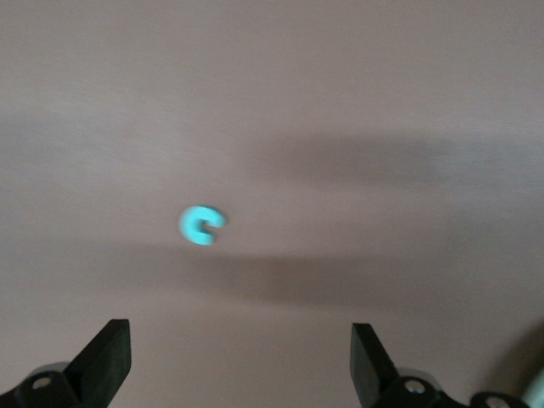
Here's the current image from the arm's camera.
How far from the camera would you say pixel (213,70) is? Roughly is fine.
=> About 0.24 m.
Please tell me the depth of the small teal letter at pixel (201,227) as seen from the camera. Roughly is fine.
=> About 0.25 m.
Which has more distance from the camera: pixel (428,390) or pixel (295,281)?
=> Pixel (295,281).
What's the depth to pixel (393,367)? Roughly is fine.
=> About 0.12 m.
